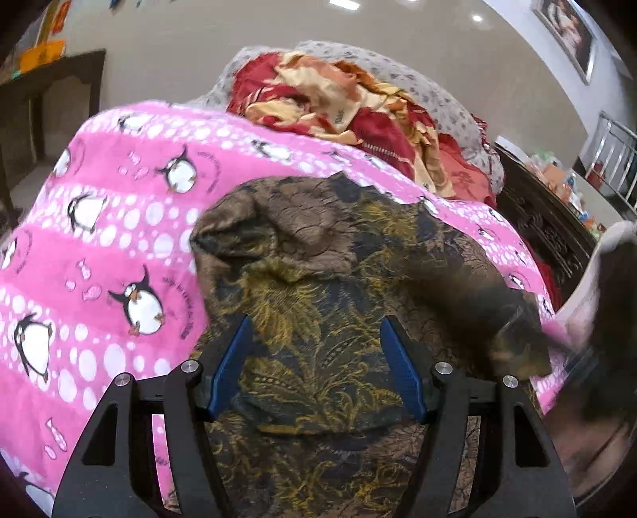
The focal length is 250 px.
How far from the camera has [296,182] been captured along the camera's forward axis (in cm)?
25.1

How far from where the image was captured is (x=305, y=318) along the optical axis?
0.199m

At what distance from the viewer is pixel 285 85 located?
1.617ft

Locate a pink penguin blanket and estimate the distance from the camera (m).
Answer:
[120, 223], 0.175 m

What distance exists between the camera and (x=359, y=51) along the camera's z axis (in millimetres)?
672

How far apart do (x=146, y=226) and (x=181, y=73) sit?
123.3 cm

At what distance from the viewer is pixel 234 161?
0.239m

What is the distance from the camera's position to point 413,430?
0.502ft

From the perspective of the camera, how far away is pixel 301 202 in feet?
0.805

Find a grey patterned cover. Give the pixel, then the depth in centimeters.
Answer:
(438, 96), 74.7 centimeters

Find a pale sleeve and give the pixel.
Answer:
(583, 300)

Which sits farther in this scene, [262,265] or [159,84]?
[159,84]

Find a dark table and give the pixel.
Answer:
(54, 71)

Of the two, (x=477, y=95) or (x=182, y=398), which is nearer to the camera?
(x=182, y=398)

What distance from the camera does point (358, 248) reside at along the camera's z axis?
0.829 feet

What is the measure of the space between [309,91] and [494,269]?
0.571 metres

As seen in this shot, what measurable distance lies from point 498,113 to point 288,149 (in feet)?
4.900

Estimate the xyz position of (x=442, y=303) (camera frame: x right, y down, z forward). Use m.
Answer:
(0.141, 0.047, 0.245)

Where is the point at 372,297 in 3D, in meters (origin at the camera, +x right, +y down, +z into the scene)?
(0.054, 0.034, 0.226)

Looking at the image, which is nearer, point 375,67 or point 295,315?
point 295,315

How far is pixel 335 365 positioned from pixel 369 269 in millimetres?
104
